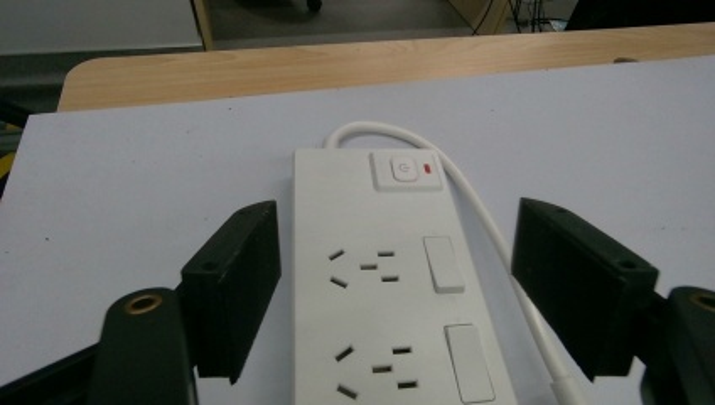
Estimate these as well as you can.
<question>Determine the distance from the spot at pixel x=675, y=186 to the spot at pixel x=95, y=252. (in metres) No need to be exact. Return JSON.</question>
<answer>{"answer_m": 0.37}</answer>
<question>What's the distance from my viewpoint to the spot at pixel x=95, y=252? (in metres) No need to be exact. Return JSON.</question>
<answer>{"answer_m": 0.18}</answer>
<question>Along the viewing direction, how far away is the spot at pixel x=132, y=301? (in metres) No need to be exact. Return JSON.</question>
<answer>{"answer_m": 0.07}</answer>
